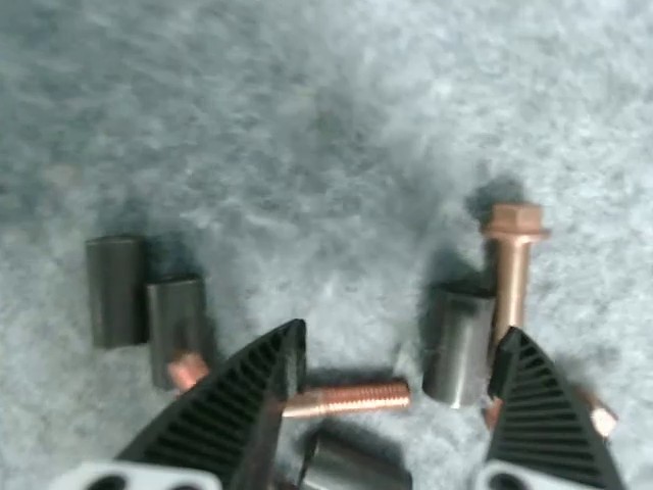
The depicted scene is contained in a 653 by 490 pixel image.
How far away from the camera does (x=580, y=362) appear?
14.8 centimetres

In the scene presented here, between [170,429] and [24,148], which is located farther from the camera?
[24,148]

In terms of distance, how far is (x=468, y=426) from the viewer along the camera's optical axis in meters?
0.15

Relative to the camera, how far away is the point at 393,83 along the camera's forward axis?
5.63 inches

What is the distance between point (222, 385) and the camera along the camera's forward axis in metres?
0.10

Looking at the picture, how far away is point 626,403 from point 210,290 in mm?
140

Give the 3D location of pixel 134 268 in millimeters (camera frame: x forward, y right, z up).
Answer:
(143, -63, -7)

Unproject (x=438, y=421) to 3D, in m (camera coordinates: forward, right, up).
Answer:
(0.154, 0.033, -0.058)

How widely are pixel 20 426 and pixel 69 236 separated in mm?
72

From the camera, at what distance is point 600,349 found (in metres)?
0.15

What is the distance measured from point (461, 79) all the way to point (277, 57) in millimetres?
58

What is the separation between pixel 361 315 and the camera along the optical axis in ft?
0.50

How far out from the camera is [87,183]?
15.2 cm

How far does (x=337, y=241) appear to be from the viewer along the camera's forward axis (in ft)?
0.49

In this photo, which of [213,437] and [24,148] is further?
[24,148]

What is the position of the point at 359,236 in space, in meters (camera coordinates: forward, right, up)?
(0.148, 0.007, 0.003)

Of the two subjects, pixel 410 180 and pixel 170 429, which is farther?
pixel 410 180

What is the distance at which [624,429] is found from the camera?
0.15 m

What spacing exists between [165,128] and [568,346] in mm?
147

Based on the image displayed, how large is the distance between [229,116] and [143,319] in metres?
0.07

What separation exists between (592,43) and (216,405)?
0.472 ft
